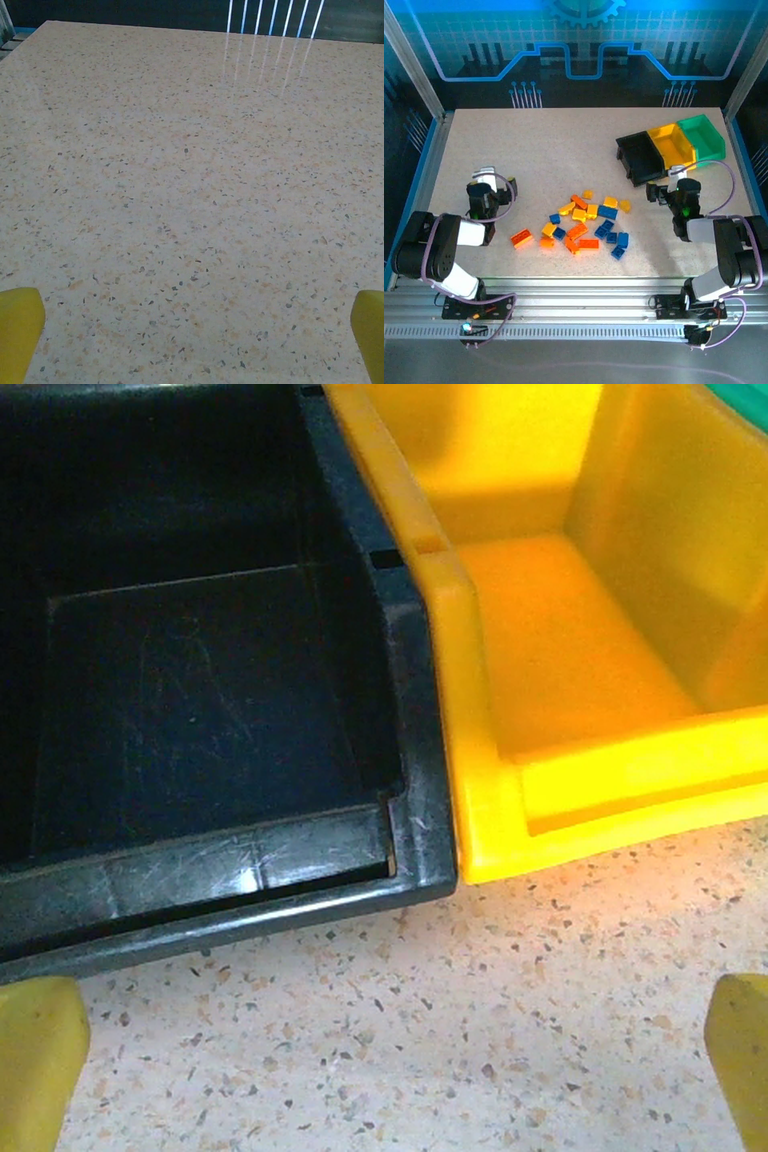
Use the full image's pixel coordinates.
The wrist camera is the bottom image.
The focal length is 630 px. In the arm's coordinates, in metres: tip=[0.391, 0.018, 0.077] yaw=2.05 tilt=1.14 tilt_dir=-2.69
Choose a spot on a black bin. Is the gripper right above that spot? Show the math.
Black bin: pixel (190, 900)
Spot straight below the gripper: (380, 1106)
Gap right in the picture ≈ -0.042 m
Gap up in the picture ≈ 0.033 m
Picture right, in the arm's axes = (cos(yaw), sin(yaw)) = (cos(2.05), sin(2.05)) = (-0.461, 0.887)
Picture up, in the arm's axes = (-sin(yaw), cos(yaw)) = (-0.887, -0.461)
Move = gap right · picture right + gap up · picture up = -0.042 · (-0.461, 0.887) + 0.033 · (-0.887, -0.461) = (-0.010, -0.052) m
Goal = tip + move = (0.391, 0.018) + (-0.010, -0.052) = (0.381, -0.034) m
Length of the move = √((-0.010)² + (-0.052)²) = 0.053 m
Lined up (within 0.02 m)? 0.053 ≥ 0.02, so no
